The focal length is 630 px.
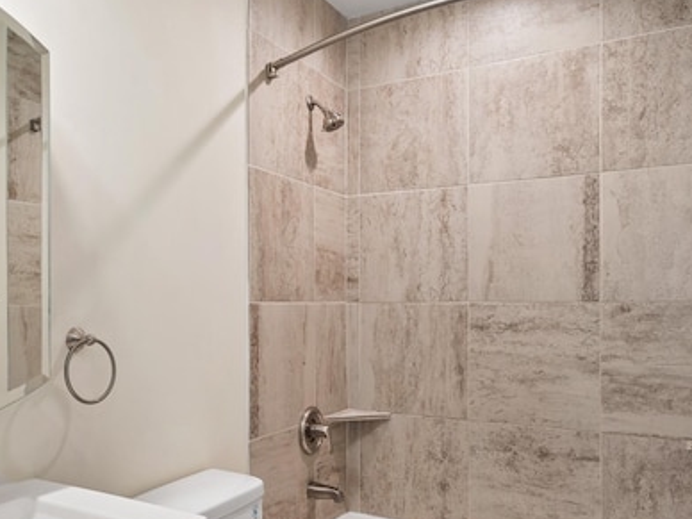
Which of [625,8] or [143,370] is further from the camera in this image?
[625,8]

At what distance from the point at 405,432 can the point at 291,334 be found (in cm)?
70

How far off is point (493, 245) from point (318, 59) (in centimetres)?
102

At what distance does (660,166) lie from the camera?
7.51 feet

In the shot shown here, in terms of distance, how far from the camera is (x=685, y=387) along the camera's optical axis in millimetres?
2225

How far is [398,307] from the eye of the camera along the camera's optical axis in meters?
2.64

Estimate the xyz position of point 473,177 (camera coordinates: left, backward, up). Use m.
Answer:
(-0.49, -2.54, 0.31)

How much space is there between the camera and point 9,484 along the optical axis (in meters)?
1.24

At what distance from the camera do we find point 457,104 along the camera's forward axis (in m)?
2.59

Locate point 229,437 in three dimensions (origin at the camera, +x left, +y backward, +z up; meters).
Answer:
(0.38, -1.98, -0.58)

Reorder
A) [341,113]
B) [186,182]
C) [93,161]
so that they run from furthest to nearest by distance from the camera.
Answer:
[341,113] → [186,182] → [93,161]

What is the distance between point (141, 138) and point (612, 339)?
174cm

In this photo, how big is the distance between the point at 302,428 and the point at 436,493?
2.11 ft

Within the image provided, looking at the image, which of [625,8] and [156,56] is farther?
[625,8]

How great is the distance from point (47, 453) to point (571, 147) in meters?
2.01

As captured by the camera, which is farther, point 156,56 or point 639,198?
point 639,198

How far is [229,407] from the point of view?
199 cm

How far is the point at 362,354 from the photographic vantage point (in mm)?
2707

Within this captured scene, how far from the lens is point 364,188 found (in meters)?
2.74

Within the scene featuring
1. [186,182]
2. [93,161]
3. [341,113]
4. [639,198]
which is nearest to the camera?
[93,161]

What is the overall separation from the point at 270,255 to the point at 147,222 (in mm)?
607

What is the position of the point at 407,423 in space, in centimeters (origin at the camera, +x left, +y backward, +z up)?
(-25, -261, -68)

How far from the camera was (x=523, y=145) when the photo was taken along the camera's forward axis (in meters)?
2.47
